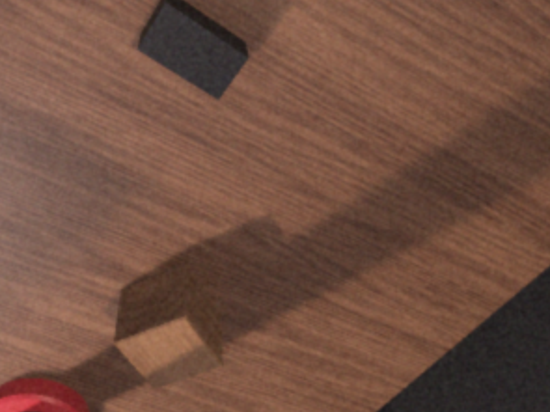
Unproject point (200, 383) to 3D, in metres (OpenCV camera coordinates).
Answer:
(-0.065, 0.154, 0.507)

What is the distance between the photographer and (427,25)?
1.153 feet

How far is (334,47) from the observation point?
0.352 metres

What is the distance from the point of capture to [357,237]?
432 mm

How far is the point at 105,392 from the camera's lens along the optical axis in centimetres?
50.3

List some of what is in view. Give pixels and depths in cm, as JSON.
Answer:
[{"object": "block", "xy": [192, 45], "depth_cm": 31.7}]

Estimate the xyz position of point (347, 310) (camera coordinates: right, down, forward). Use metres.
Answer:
(0.056, 0.082, 0.473)

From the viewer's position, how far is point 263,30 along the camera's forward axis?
1.120 feet

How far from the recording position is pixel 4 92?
1.122ft

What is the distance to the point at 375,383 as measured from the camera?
20.82 inches

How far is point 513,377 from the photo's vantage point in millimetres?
695
